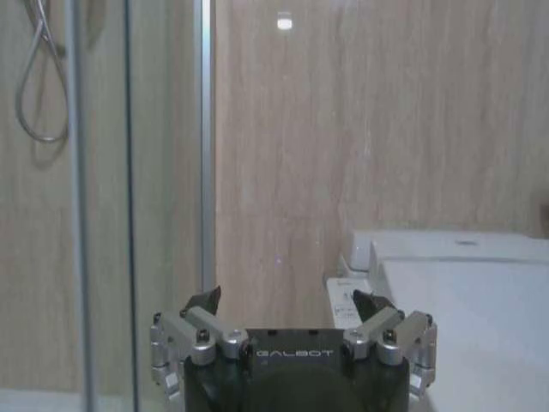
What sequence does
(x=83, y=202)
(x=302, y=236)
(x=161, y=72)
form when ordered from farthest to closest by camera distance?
(x=302, y=236) > (x=161, y=72) > (x=83, y=202)

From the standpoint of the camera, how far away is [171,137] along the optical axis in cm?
72.1

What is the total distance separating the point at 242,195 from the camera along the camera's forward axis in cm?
81.0

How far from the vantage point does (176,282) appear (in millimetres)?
723

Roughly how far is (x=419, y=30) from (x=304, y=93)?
1.129 feet

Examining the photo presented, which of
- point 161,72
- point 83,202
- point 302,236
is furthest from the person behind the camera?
point 302,236

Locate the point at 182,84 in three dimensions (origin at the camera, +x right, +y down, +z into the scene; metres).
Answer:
(-0.248, -0.248, 0.736)

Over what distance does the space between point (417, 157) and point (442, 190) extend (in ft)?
0.334

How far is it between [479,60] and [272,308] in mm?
785

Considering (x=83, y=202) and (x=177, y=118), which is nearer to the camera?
(x=83, y=202)

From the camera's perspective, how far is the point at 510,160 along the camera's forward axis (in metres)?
0.766

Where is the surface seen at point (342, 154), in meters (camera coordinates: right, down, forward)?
(0.191, -0.118, 0.790)

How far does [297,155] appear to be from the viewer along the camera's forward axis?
79.5 cm

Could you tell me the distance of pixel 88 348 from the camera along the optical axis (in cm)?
38.8

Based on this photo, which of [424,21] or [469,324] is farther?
[424,21]

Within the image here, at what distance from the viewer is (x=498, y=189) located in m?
0.773

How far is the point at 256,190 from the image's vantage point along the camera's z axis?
80.7cm

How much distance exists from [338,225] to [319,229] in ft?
0.182

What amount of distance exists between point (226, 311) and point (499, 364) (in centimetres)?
66.3

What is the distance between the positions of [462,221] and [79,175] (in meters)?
0.899

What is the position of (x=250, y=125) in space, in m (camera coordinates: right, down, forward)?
(-0.073, -0.179, 0.797)

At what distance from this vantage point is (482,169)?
77.3cm

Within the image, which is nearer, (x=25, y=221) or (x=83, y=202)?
(x=83, y=202)
